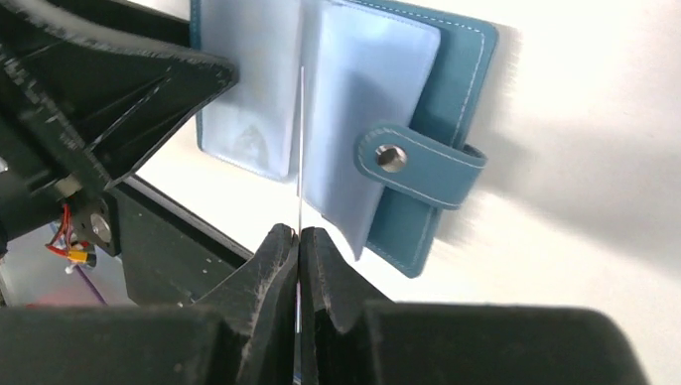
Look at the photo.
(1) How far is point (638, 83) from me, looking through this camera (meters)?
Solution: The distance between the camera and point (638, 83) comes out to 0.139 meters.
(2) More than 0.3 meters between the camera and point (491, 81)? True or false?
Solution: false
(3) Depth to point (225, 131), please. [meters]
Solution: The z-distance from the camera to point (225, 131) is 0.232 meters.
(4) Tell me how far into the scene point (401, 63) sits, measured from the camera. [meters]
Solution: Point (401, 63) has a depth from the camera of 0.159 meters.
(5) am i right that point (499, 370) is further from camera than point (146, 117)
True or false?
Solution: false
